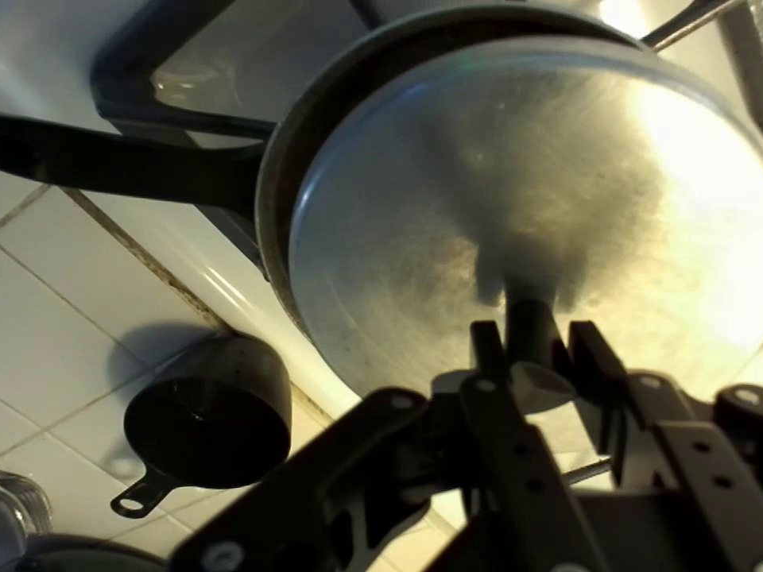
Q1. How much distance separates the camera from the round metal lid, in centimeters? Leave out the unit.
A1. 17

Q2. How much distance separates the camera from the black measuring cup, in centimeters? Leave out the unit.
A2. 31

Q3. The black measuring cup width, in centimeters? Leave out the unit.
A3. 10

